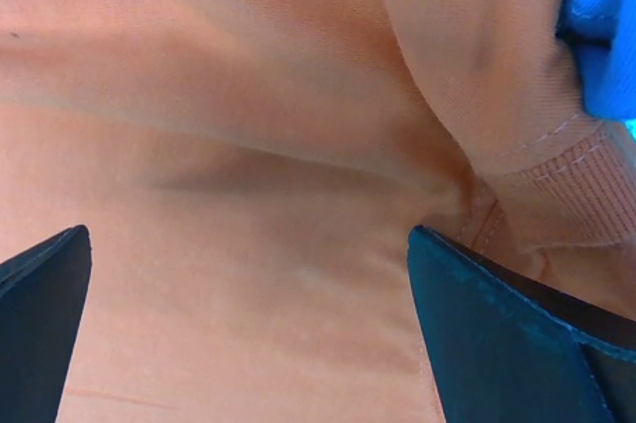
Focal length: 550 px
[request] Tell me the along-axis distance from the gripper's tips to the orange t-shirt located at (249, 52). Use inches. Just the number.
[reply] 1.3
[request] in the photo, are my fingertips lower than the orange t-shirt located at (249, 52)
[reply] yes
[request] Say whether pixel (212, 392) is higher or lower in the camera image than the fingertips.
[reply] lower
